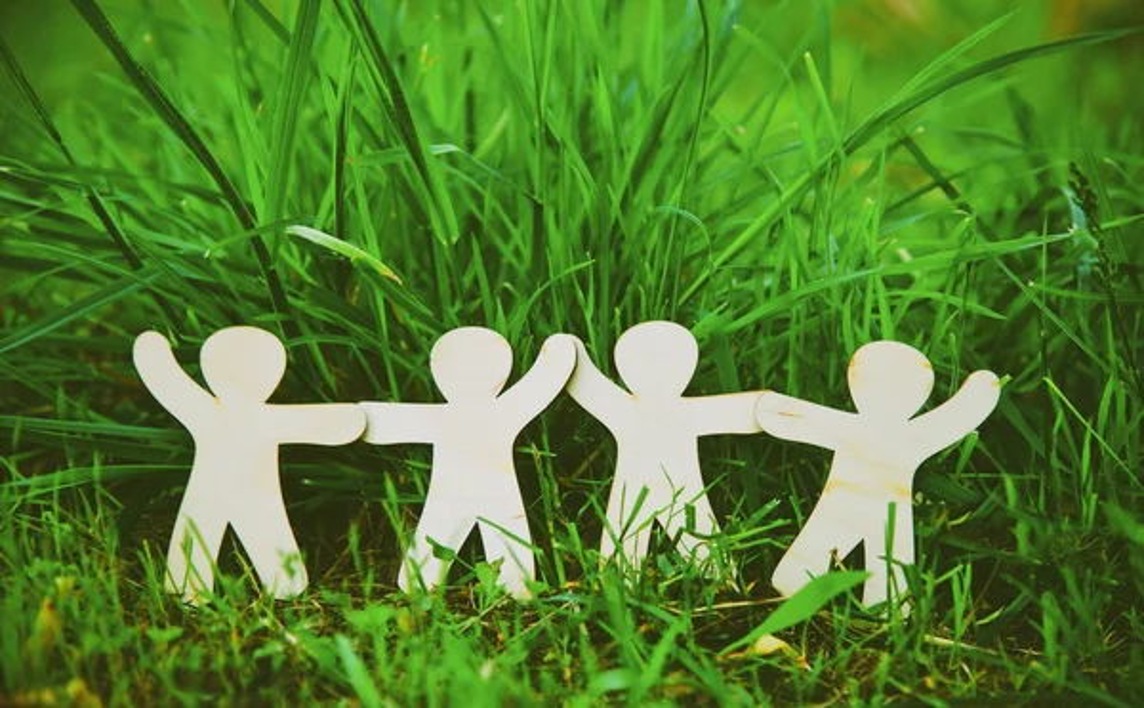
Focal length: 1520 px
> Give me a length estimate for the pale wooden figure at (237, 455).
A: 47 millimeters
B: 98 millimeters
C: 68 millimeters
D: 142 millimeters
B: 98 millimeters
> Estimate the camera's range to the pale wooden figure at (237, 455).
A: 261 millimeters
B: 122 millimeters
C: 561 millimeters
C: 561 millimeters
